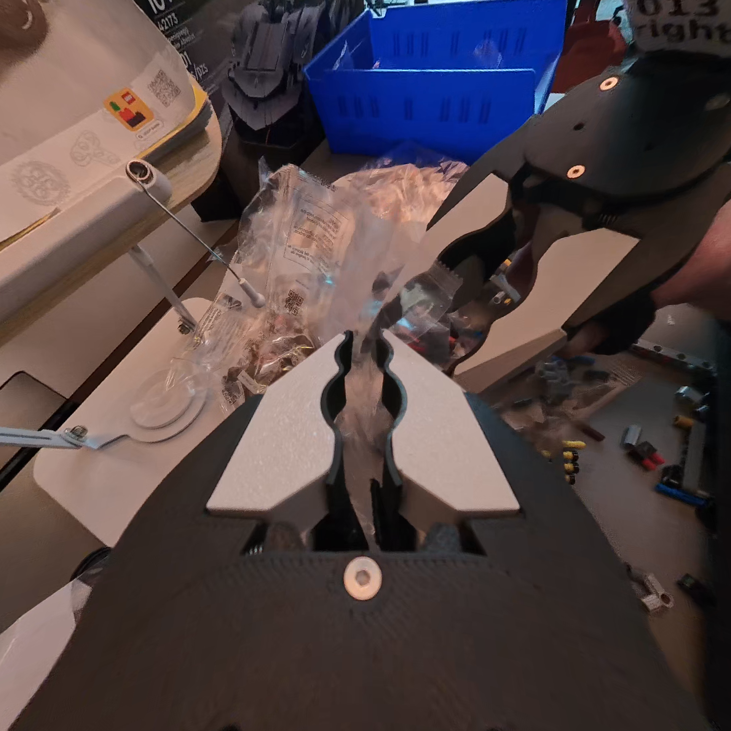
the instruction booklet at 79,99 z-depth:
153 mm.
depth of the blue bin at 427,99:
363 mm.
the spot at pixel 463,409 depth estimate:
89 mm.
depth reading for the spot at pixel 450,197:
161 mm.
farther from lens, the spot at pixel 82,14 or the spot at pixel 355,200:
The spot at pixel 355,200.
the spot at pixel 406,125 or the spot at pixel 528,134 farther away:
The spot at pixel 406,125.
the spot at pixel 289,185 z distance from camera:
324 mm.
